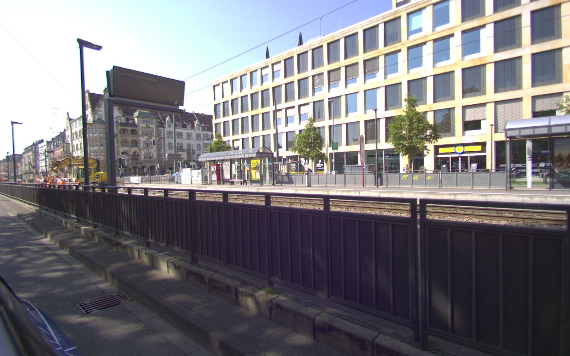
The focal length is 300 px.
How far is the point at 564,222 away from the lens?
295 inches

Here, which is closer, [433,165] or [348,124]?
[433,165]

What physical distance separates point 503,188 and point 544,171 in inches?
716

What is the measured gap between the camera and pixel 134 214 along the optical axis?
5.08 metres

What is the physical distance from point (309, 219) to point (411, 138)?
2431 cm

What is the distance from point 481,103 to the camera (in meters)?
29.0

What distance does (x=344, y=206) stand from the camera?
43.1 feet

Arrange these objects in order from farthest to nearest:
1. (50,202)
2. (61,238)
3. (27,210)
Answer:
(27,210) > (50,202) > (61,238)

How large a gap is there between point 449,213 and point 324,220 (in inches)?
204

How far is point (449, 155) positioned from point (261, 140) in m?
28.8

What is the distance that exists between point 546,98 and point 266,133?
34843 mm

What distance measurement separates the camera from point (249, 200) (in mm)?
15630

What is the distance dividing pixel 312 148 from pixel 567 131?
25.8m

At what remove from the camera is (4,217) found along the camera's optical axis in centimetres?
1168

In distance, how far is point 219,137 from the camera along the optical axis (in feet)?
158

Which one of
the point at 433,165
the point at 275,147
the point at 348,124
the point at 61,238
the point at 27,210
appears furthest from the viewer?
the point at 275,147

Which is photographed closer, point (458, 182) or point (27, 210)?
point (27, 210)

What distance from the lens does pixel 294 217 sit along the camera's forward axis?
6.91 meters

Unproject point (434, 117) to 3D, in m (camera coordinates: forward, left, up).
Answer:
(32.34, -16.84, 6.37)

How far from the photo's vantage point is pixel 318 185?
819 inches

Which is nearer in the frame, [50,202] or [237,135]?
[50,202]

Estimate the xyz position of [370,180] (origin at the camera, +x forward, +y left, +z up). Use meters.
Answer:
(18.08, -5.52, -0.20)

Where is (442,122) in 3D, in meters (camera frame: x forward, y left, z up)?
(31.74, -17.30, 5.66)
